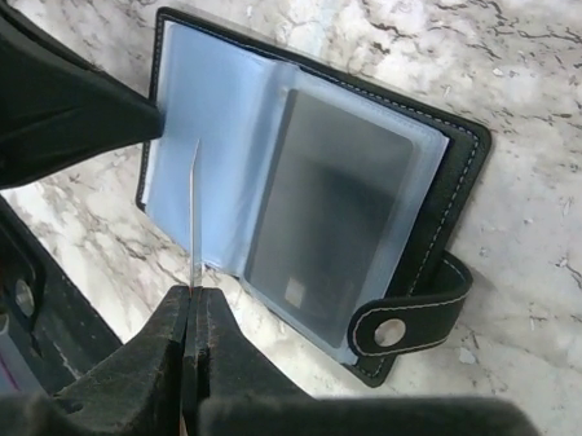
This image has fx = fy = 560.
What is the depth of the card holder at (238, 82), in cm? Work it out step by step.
Actual span ≈ 9.6 cm
Opposite edges: (257, 295), (343, 74)
Apparent span = √((343 - 257)² + (295 - 74)²) = 237 px
Distance from the camera = focal length · actual span / apparent span = 560 · 9.6 / 237 = 22.7 cm
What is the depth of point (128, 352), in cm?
9.7
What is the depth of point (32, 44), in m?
0.221
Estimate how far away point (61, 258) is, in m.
0.401
